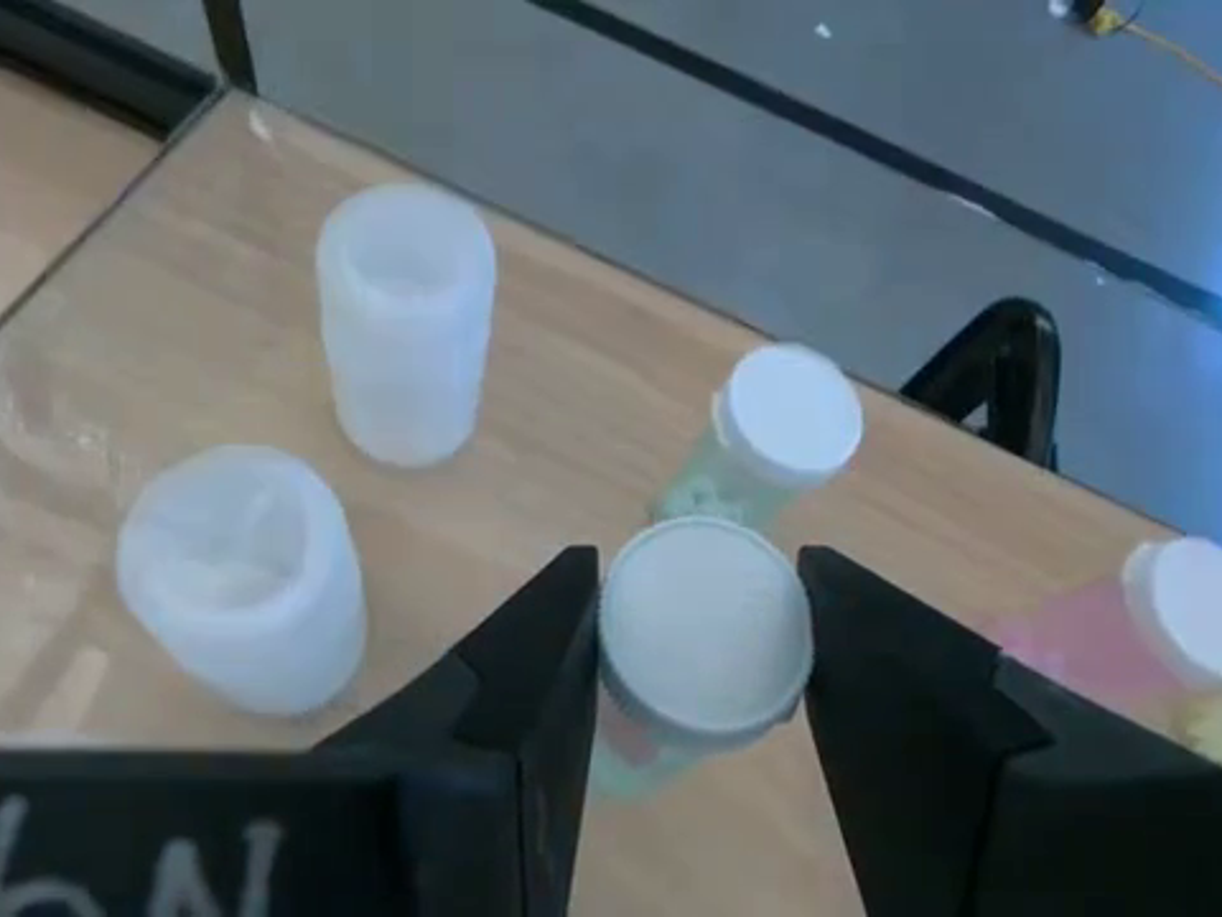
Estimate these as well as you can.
From the viewpoint of this photo, the white cap at (x=787, y=419) is 15 centimeters away.
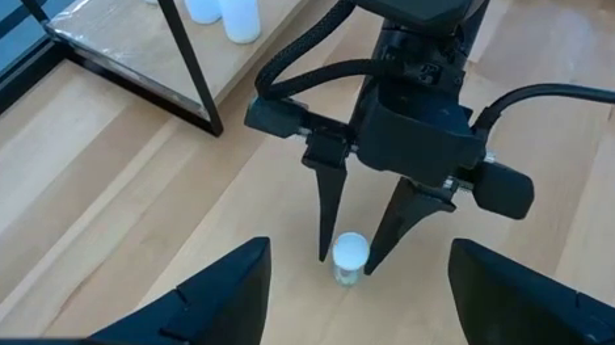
From the viewpoint of this photo, the white cap at (x=350, y=251) is 30 centimeters away.
